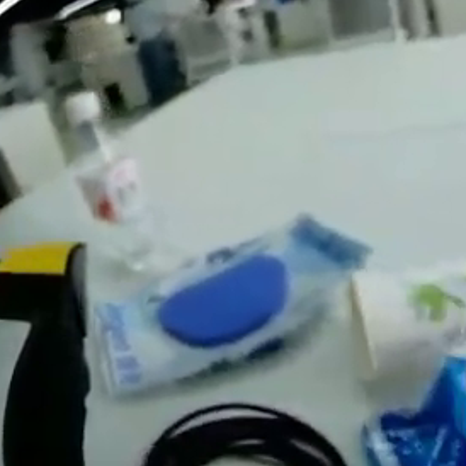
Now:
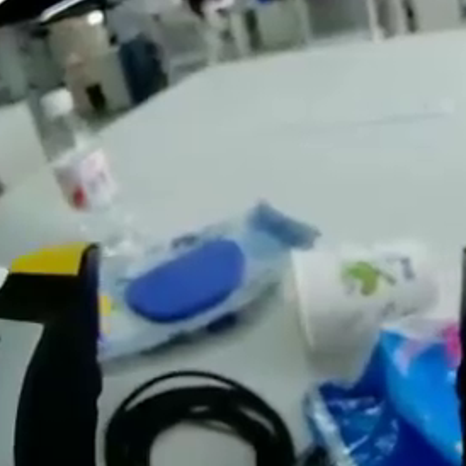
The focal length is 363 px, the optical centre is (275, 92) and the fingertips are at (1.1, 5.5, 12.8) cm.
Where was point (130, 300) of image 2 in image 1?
[163, 320]
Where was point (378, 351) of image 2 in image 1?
[444, 378]
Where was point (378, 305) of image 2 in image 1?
[445, 331]
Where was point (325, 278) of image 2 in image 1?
[392, 302]
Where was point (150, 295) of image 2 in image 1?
[186, 315]
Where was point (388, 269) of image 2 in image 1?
[457, 293]
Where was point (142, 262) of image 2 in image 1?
[175, 278]
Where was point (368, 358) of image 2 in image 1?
[432, 385]
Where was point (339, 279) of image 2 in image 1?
[407, 304]
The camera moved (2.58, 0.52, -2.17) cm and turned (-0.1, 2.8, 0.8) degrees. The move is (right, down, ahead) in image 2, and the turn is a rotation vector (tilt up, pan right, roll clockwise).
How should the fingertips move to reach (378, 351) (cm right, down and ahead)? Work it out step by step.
Match in image 1: (444, 378)
Lens distortion: too large to triangulate
Depth by eye: about 14.7 cm
Right of the camera: about 5.3 cm
Down from the camera: about 13.5 cm
Offset = (right, down, depth) - fingertips = (5.3, 13.5, 14.7) - (1.1, 5.5, 12.8) = (4.2, 8.0, 1.9) cm
Between the fingers? no
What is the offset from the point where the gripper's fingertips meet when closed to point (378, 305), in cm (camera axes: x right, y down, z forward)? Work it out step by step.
Match in image 1: (445, 331)
Lens distortion: too large to triangulate
Depth by eye: about 16.7 cm
Right of the camera: about 5.6 cm
Down from the camera: about 11.6 cm
Offset = (right, down, depth) - fingertips = (5.6, 11.6, 16.7) - (1.1, 5.5, 12.8) = (4.5, 6.1, 3.9) cm
Between the fingers? no
